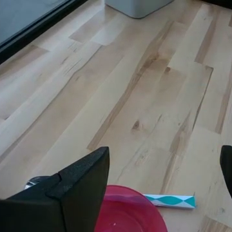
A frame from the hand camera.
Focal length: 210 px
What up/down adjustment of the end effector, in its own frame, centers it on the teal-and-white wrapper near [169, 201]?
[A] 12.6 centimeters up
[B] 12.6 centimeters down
[B]
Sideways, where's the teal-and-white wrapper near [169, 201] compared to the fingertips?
1.7 centimeters right.
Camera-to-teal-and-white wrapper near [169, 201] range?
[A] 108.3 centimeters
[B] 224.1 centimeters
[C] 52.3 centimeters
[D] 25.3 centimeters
[D]
